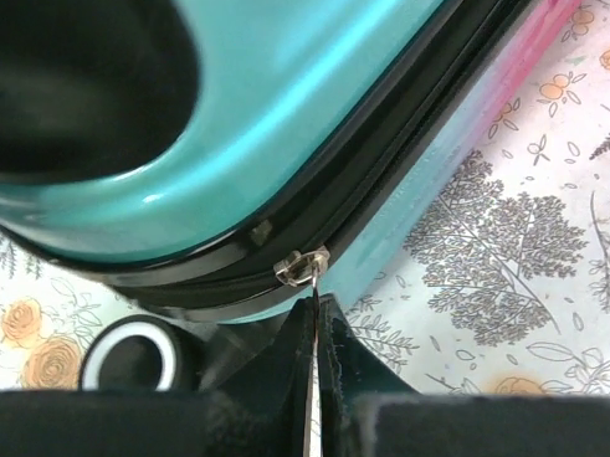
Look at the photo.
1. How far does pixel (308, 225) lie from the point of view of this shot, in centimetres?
Roughly 13.0cm.
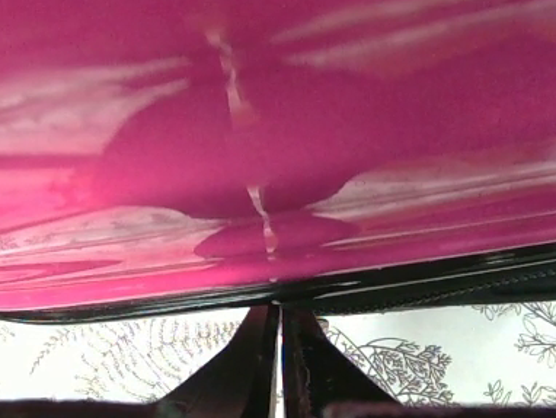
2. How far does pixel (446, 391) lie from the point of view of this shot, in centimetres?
Roughly 21.6cm.
